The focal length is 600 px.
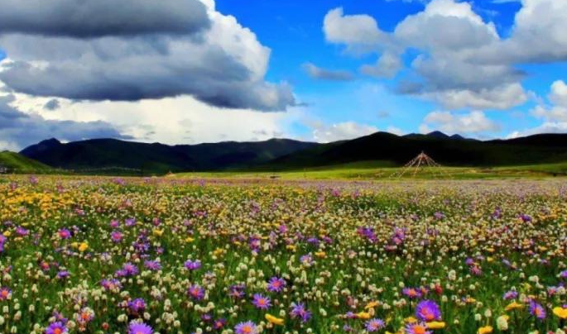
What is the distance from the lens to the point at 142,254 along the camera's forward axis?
9.49 metres

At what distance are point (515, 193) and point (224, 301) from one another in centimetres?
2205

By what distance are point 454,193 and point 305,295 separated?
19.2 meters

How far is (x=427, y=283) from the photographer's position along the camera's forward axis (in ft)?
25.9

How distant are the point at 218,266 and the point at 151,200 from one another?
8.82 metres

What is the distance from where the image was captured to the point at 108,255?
29.1 ft

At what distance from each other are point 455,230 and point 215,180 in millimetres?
30353

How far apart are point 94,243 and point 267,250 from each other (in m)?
3.02

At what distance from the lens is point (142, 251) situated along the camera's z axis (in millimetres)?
9670

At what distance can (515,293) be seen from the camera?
6.83 m

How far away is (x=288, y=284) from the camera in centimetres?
770

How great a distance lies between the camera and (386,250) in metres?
10.7

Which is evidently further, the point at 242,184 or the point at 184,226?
the point at 242,184

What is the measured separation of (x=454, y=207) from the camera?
18.3 metres

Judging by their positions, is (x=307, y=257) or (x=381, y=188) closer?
(x=307, y=257)

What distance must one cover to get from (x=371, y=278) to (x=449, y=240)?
361cm

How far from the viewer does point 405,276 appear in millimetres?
8425

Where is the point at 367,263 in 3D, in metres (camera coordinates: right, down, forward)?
(1.27, 1.46, 9.26)

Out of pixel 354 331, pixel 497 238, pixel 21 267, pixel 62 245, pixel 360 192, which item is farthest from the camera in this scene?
pixel 360 192

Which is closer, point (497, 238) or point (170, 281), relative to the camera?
point (170, 281)

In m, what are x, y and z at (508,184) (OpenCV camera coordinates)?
(15.38, 1.19, 42.21)

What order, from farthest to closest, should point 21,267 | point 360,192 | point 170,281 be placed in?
point 360,192 > point 21,267 > point 170,281

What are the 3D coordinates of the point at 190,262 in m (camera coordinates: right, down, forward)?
(-1.24, 1.27, 7.97)
